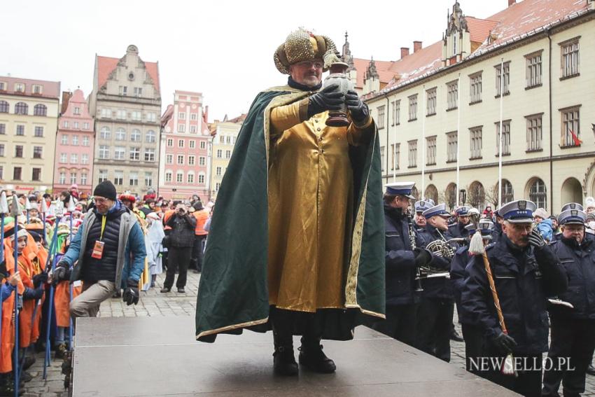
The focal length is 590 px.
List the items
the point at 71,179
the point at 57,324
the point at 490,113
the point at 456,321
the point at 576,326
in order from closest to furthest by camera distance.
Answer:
the point at 576,326 → the point at 57,324 → the point at 456,321 → the point at 490,113 → the point at 71,179

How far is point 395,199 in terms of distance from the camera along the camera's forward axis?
21.1 feet

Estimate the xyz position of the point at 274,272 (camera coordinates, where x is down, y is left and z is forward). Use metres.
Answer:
(0.44, 0.14, 3.54)

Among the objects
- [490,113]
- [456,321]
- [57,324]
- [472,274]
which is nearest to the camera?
[472,274]

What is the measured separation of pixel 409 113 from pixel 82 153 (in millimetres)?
43381

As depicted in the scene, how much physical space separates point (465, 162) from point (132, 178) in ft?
149

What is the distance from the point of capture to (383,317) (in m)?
3.43

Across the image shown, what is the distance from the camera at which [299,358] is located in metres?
3.73

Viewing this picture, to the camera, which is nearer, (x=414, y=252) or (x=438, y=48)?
(x=414, y=252)

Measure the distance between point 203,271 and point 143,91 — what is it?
2823 inches

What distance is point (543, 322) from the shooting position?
16.3ft

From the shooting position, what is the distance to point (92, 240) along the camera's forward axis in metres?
7.07

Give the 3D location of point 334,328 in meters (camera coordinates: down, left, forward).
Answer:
(0.79, -0.23, 3.57)

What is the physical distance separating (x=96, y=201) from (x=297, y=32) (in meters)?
4.46

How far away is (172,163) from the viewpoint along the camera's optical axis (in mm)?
72438

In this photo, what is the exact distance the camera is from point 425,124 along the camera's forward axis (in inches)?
1684

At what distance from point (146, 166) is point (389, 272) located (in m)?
68.1

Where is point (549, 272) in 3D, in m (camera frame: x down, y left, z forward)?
(0.63, -2.13, 4.93)

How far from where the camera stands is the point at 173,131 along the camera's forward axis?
7225 cm

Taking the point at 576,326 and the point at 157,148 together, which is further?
the point at 157,148

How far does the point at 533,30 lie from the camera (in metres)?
32.1

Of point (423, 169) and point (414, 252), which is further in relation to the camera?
point (423, 169)

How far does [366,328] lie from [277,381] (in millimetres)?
1968
